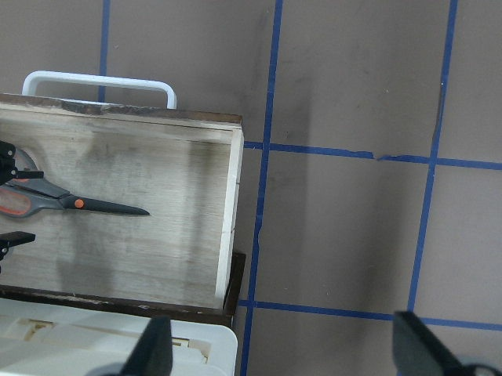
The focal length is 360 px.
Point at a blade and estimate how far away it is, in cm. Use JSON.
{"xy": [70, 201], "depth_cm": 41.8}
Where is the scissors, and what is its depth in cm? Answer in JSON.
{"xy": [23, 196], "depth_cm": 41.8}
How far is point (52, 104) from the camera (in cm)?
36.3
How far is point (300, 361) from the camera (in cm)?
55.6
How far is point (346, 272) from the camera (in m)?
0.540
